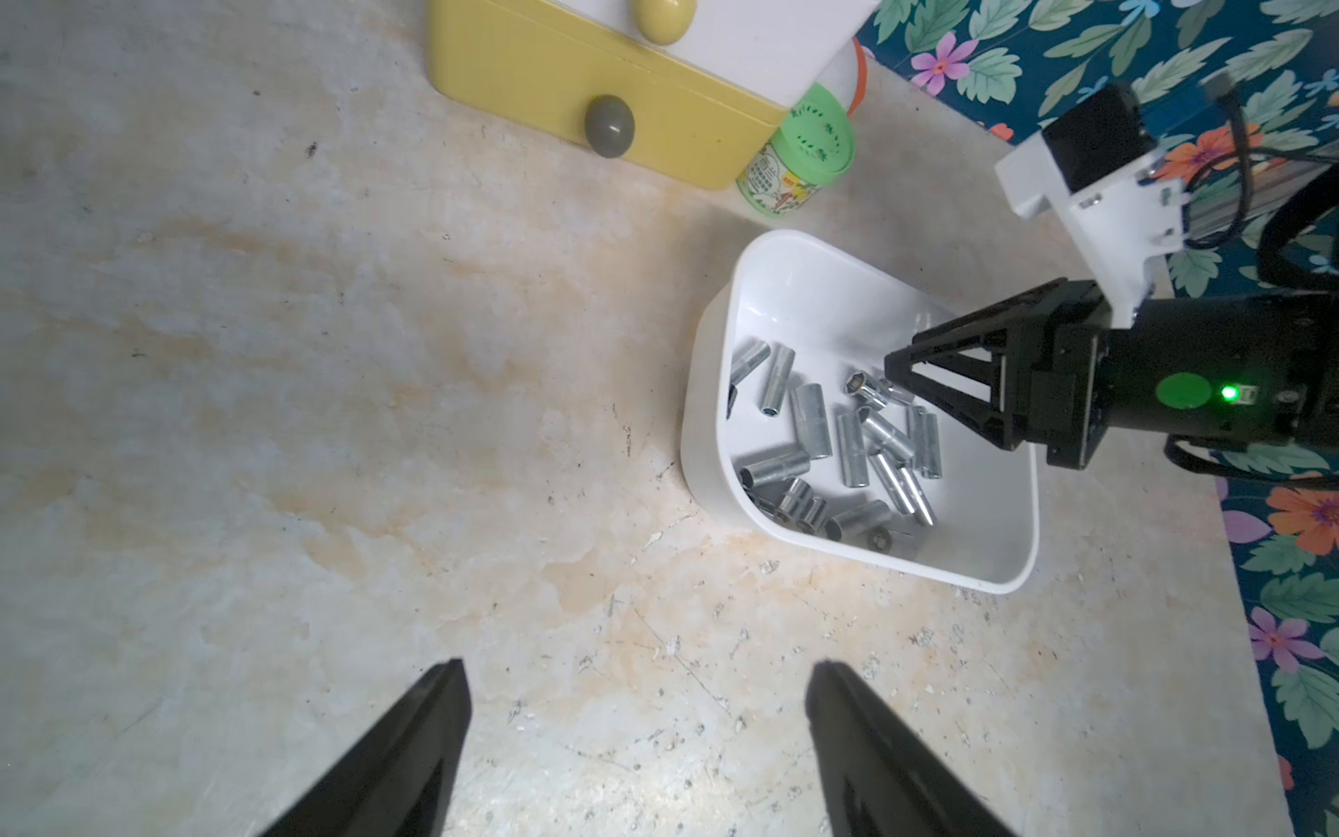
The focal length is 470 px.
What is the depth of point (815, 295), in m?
0.308
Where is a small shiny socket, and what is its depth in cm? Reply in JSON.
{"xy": [783, 358], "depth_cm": 32.0}
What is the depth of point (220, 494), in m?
0.195
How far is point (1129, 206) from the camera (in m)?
0.194
